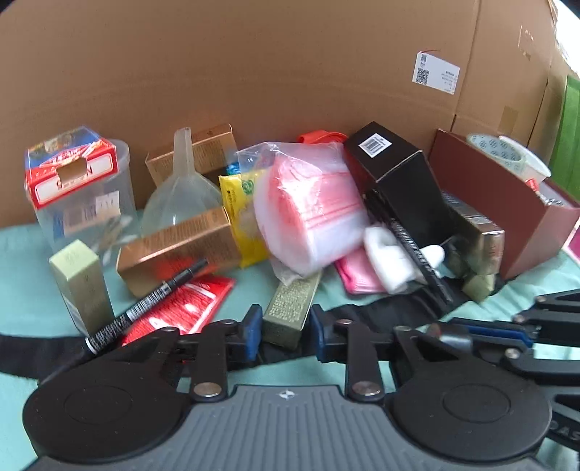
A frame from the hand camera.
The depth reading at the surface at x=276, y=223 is 17 cm.
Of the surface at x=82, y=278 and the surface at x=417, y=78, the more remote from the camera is the surface at x=417, y=78.
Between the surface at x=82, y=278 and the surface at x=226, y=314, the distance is 9 cm.
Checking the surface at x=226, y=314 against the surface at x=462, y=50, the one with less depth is the surface at x=226, y=314.
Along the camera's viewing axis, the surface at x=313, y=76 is 22 cm out.
